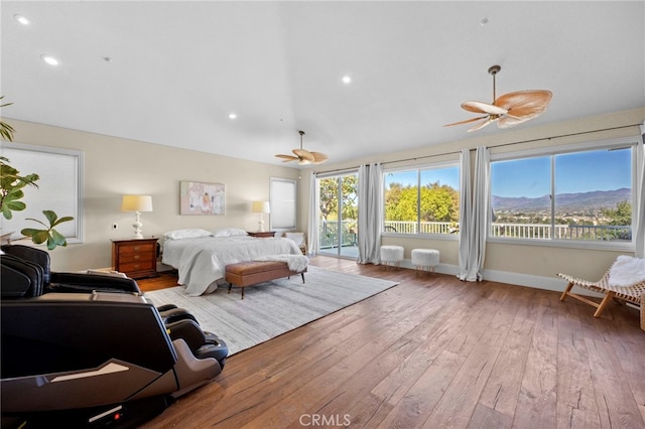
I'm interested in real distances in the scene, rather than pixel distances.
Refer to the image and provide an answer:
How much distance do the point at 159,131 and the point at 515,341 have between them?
6.07 meters

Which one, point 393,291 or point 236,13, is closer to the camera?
point 236,13

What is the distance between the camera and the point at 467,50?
266 cm

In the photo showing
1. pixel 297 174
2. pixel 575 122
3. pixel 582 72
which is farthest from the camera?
pixel 297 174

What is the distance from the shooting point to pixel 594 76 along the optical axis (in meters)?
2.88

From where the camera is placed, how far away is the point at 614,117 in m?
3.55

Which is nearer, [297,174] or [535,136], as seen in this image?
[535,136]

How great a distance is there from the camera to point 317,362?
2.02 metres

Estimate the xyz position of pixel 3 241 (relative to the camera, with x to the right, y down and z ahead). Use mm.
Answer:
(-2871, 240, 2232)

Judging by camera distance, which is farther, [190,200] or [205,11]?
[190,200]

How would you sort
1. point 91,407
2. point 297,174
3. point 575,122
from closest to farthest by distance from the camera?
point 91,407 < point 575,122 < point 297,174

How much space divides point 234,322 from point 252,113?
3224mm

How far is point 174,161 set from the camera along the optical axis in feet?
17.7

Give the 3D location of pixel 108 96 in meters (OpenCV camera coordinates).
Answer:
(-3.09, -1.71, 3.58)

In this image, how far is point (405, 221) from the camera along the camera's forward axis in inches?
230

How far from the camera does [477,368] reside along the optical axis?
1.95 m

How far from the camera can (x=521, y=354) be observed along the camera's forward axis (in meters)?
2.13

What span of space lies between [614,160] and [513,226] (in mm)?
1572

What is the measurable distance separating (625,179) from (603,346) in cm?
290

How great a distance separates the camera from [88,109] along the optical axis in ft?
12.5

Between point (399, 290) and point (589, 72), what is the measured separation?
3.54 meters

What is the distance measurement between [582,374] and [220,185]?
6410 mm

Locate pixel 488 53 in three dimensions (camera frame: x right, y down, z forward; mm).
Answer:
(1786, -1731, 2672)
